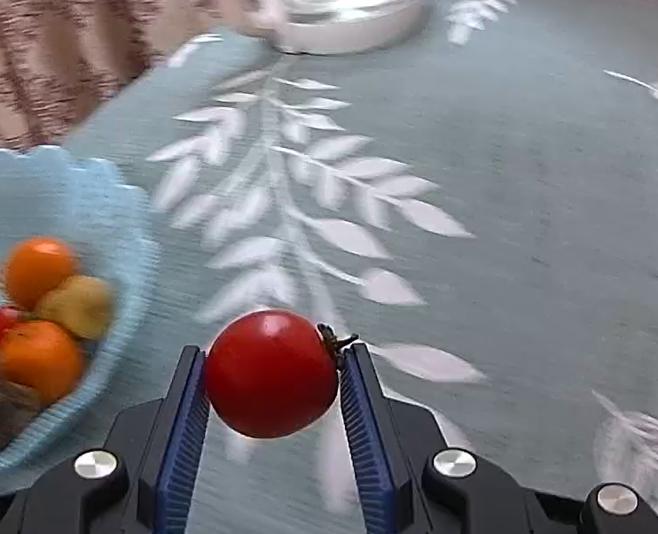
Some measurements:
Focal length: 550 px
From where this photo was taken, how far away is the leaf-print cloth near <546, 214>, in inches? 10.4 inches
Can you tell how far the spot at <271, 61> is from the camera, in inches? 17.5 inches
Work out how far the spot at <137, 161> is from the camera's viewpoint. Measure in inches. 13.6 inches
